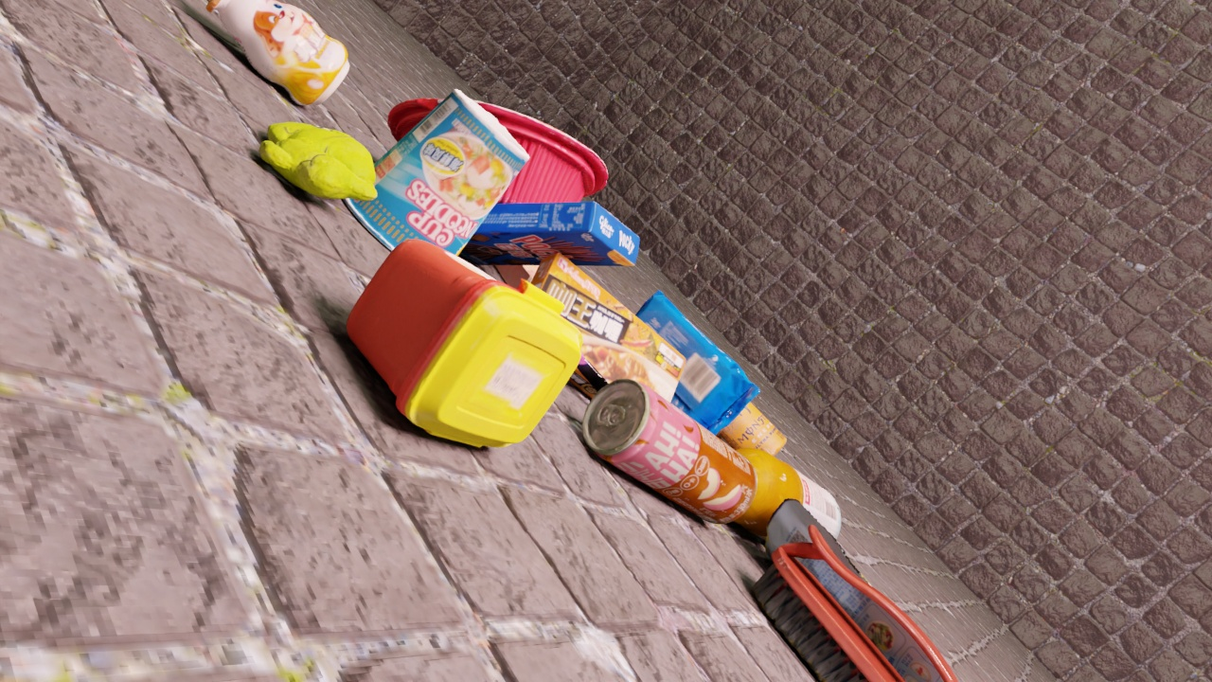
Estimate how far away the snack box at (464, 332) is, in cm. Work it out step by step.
Edge pixels: (364, 289), (552, 405)
Real size ≈ 10.6 cm
Size in the image = √((552 - 364)² + (405 - 289)²) = 221 px
Focal length ≈ 870 px
Distance from the camera = focal length · real size / size in the image = 870 · 10.6 / 221 = 41.7 cm
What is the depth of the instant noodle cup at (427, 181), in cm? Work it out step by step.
Edge pixels: (493, 115), (387, 248)
Real size ≈ 12.2 cm
Size in the image = √((493 - 387)² + (248 - 115)²) = 170 px
Distance from the camera = focal length · real size / size in the image = 870 · 12.2 / 170 = 62.4 cm
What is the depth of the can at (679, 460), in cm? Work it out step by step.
Edge pixels: (588, 404), (750, 504)
Real size ≈ 13.6 cm
Size in the image = √((750 - 588)² + (504 - 404)²) = 190 px
Distance from the camera = focal length · real size / size in the image = 870 · 13.6 / 190 = 62.3 cm
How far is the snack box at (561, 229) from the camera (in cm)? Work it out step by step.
Edge pixels: (465, 245), (640, 244)
Real size ≈ 13.9 cm
Size in the image = √((640 - 465)² + (245 - 244)²) = 175 px
Distance from the camera = focal length · real size / size in the image = 870 · 13.9 / 175 = 69.1 cm
